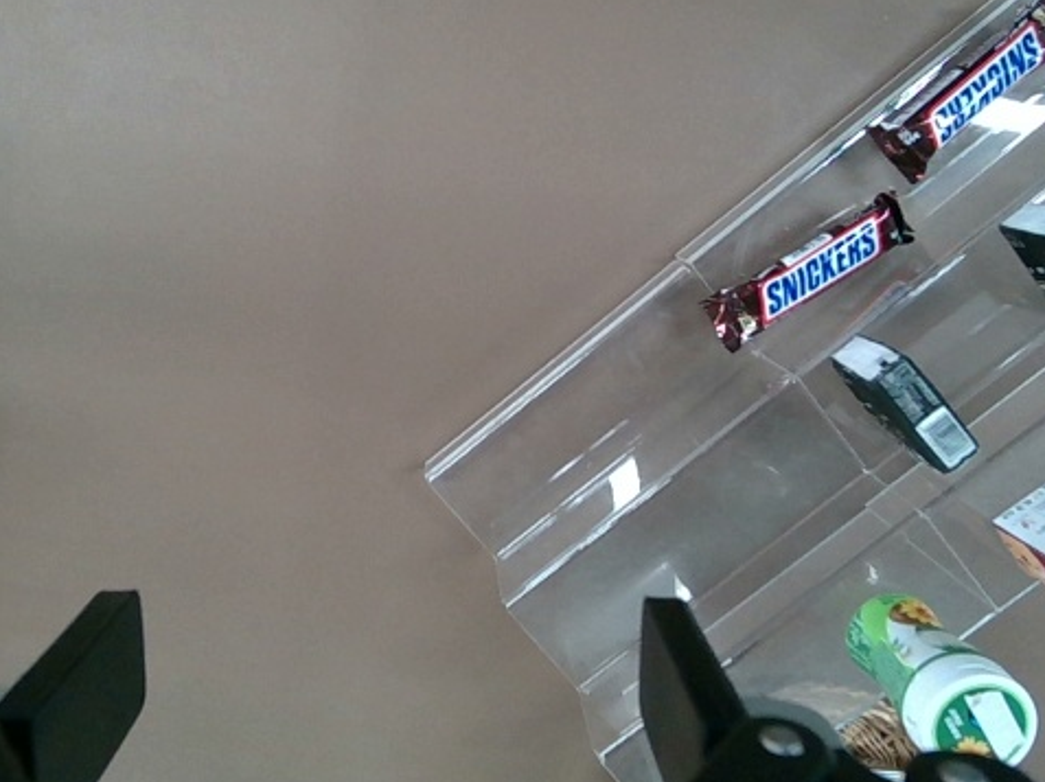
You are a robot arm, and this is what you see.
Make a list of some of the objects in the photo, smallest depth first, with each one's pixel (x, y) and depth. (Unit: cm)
small black box: [886, 382], 46.7 cm
chocolate bar: [737, 314], 52.9 cm

